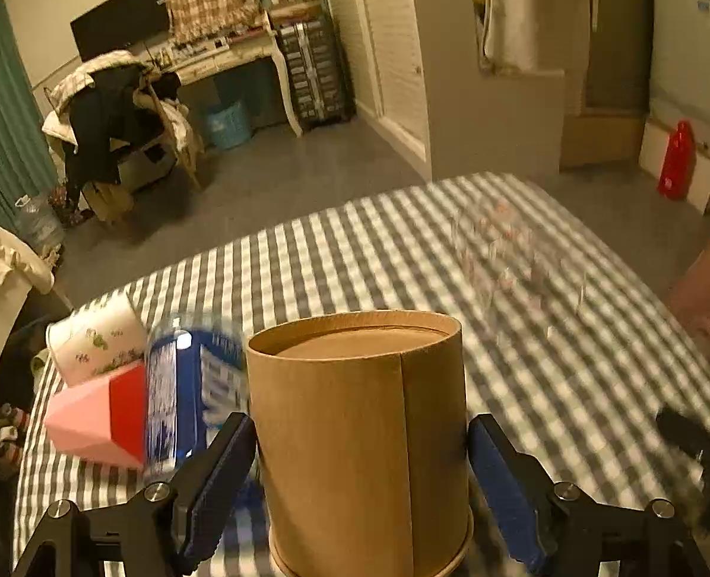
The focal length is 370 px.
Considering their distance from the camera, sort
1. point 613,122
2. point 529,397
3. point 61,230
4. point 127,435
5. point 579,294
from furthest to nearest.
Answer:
point 61,230 → point 613,122 → point 579,294 → point 529,397 → point 127,435

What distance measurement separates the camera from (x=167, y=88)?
1.45m

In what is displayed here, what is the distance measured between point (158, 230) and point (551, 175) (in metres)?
1.86

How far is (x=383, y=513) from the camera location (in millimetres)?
87

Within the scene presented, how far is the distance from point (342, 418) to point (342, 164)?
5.776 feet

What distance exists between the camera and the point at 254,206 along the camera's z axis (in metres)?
1.57

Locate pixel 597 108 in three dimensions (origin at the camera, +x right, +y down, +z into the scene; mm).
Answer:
(1076, -845, 1236)

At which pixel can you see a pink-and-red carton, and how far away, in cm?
[98, 423], 16.5 cm

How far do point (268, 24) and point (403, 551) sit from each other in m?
2.43

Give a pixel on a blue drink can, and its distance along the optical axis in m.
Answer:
(184, 393), 0.163 m

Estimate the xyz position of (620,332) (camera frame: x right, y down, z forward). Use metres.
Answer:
(0.194, 0.027, 0.214)

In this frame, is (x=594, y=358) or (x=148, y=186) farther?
(x=148, y=186)

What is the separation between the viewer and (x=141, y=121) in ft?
4.44

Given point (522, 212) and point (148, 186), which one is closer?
point (522, 212)

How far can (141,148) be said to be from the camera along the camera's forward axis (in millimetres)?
1459

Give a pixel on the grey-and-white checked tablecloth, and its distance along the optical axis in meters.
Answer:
(541, 381), 0.202 meters

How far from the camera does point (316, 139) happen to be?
2.05 metres

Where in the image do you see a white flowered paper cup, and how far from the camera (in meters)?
[98, 343], 0.233 meters

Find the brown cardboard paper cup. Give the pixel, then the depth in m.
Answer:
(365, 453), 0.086 m

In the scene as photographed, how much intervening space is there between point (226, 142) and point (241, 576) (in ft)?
8.21

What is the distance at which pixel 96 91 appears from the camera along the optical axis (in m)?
1.03

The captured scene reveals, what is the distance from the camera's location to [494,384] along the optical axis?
0.21 meters
